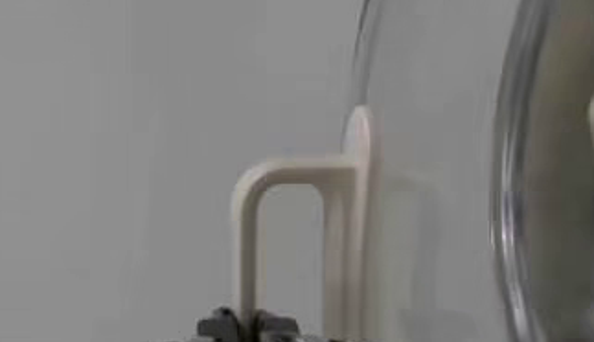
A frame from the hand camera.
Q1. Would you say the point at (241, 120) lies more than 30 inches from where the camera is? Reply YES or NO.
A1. NO.

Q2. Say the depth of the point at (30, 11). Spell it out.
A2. Twenty inches.

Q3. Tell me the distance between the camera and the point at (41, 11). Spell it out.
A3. Twenty inches.

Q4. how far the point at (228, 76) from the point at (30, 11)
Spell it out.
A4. Seven inches.

